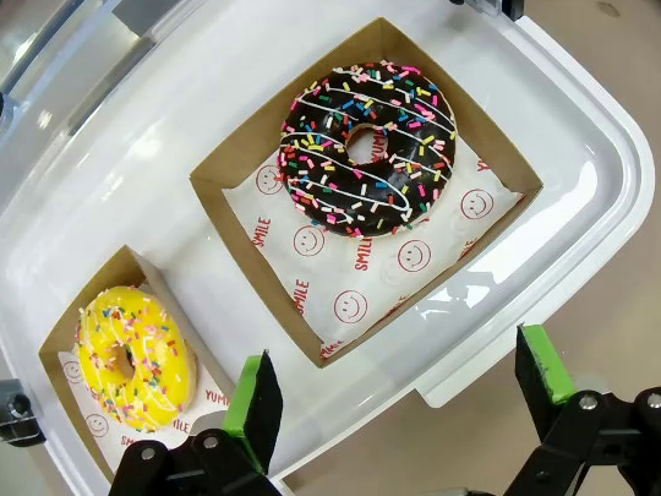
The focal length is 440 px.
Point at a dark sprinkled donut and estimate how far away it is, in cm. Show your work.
Pixel: (371, 199)
Edges: (356, 237), (378, 63)
Apparent size = √((378 − 356)² + (237 − 63)²) = 175 px
Actual size ≈ 9.0 cm
Depth = focal length × actual size ÷ apparent size = 440 × 9.0 ÷ 175 = 22.6 cm
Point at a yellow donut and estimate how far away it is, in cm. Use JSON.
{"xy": [142, 385], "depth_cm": 21.8}
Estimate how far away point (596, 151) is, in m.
0.220
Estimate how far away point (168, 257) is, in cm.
26.4
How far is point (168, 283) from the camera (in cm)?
26.0
